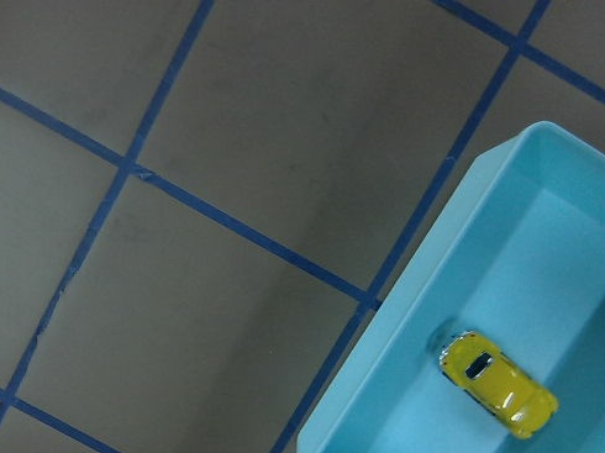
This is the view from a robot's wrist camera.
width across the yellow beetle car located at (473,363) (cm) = 4.3
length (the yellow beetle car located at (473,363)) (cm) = 10.4
